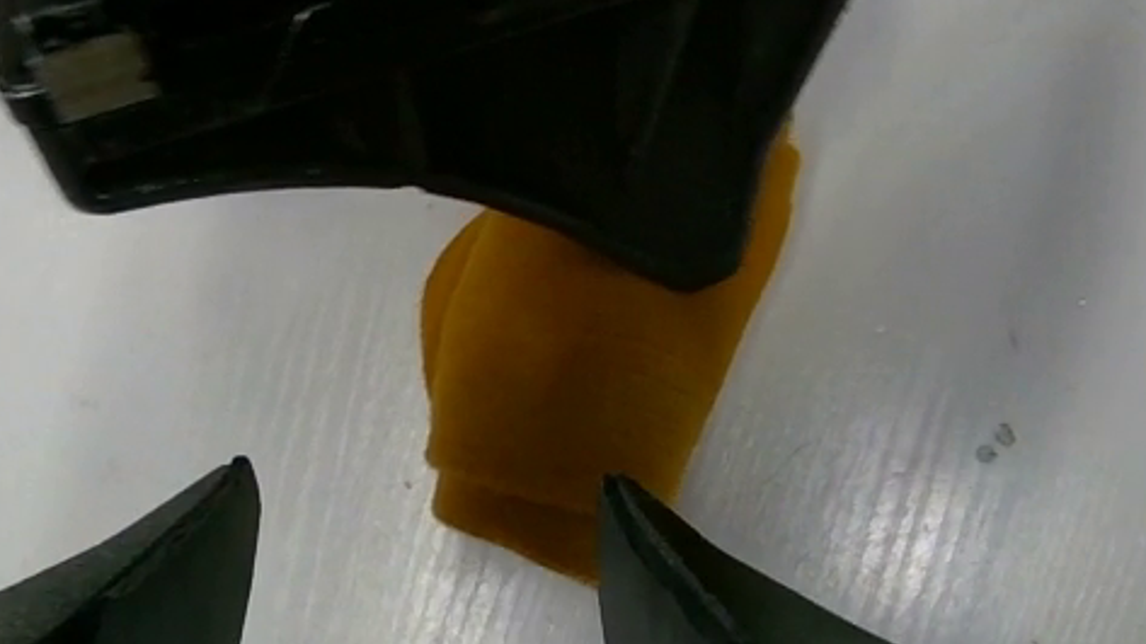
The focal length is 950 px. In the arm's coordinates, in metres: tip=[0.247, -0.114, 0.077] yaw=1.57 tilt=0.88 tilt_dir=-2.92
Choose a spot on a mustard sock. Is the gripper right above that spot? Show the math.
Mustard sock: pixel (570, 371)
Spot straight below the gripper: (471, 470)
Error right in the picture ≈ 0.018 m
Error up in the picture ≈ 0.019 m
Picture right, in the arm's axes = (cos(yaw), sin(yaw)) = (cos(1.57), sin(1.57)) = (0.001, 1.000)
Picture up, in the arm's axes = (-sin(yaw), cos(yaw)) = (-1.000, 0.001)
Move = error right * picture right + error up * picture up = 0.018 * (0.001, 1.000) + 0.019 * (-1.000, 0.001) = (-0.019, 0.018) m
Goal = tip + move = (0.247, -0.114) + (-0.019, 0.018) = (0.228, -0.096) m
Length of the move = sqrt((-0.019)^2 + 0.018^2) = 0.026 m
Lined up (within 0.02 m)? 0.026 >= 0.02, so no
